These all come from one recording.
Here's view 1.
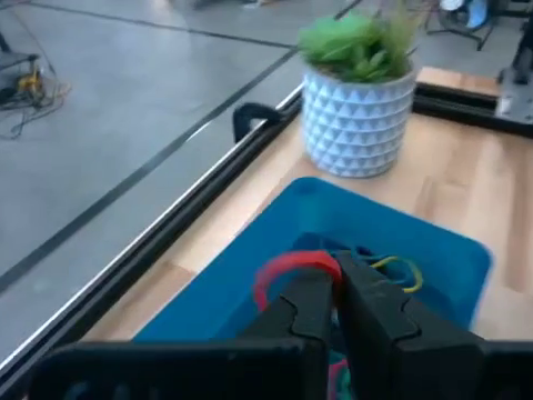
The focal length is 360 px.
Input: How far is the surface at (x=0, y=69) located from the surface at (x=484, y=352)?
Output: 3.289 m.
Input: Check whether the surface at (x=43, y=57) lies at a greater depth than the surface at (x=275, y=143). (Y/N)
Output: Y.
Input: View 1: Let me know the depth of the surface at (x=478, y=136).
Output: 0.487 m.
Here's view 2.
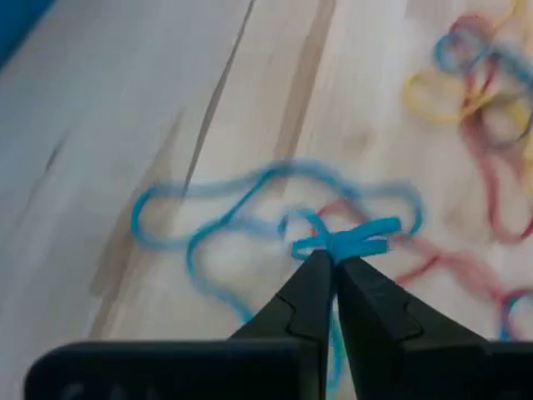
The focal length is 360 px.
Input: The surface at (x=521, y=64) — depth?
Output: 0.224 m.
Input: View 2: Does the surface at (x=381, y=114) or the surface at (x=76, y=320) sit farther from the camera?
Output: The surface at (x=381, y=114).
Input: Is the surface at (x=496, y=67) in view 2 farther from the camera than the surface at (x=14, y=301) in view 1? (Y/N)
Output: N.
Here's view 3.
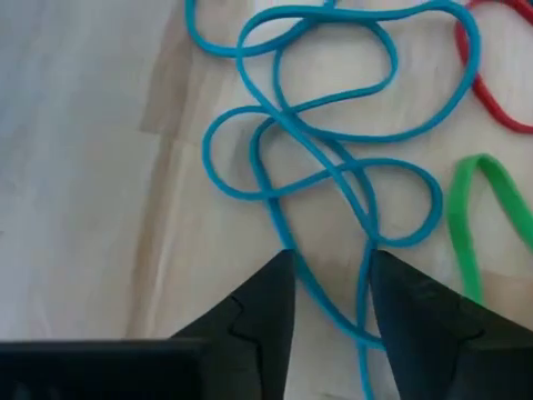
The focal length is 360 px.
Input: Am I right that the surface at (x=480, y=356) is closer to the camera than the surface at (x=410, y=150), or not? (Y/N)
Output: Y.
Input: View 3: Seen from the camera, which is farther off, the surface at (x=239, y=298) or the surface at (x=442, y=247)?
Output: The surface at (x=442, y=247).
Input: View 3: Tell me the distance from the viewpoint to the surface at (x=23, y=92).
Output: 0.104 m.
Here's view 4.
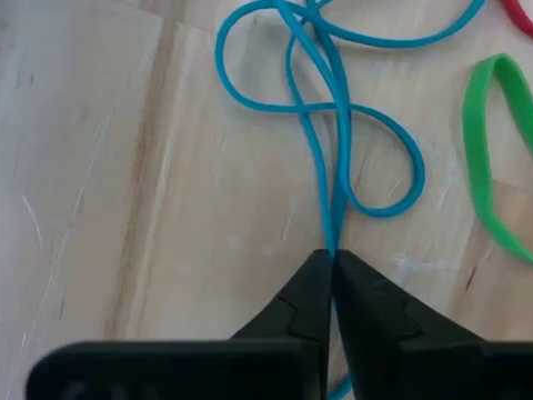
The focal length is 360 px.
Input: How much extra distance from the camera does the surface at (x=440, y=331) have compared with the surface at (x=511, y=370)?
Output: 0.025 m.
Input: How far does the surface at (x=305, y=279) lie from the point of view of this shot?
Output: 0.083 m.
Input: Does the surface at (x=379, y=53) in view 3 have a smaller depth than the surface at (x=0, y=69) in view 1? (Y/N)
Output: Y.
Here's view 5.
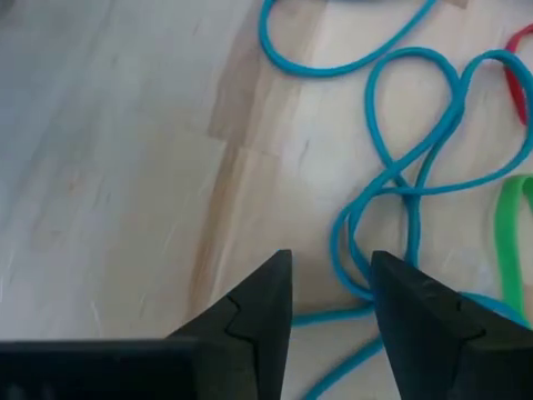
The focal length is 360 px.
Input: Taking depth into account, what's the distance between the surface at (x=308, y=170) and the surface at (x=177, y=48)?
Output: 0.051 m.
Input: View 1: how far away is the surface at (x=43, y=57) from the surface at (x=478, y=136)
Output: 3.618 m.
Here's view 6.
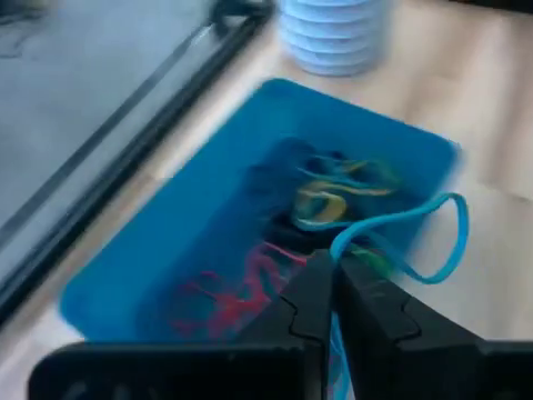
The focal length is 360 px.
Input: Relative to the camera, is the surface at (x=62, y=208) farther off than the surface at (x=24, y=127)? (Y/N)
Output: N.
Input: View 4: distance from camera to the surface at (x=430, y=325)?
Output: 0.060 m.
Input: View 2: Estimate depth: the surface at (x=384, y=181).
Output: 0.186 m.
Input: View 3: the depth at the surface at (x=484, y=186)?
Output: 0.102 m.
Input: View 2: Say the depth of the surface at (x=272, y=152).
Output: 0.179 m.
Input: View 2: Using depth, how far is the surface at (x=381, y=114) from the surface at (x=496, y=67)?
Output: 0.097 m.
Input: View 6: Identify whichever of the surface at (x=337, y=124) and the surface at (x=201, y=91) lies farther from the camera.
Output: The surface at (x=201, y=91).
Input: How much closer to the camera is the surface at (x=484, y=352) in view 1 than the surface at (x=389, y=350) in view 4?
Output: 0.026 m.
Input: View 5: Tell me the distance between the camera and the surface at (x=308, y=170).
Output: 0.108 m.
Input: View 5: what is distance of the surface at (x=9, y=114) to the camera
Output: 0.103 m.
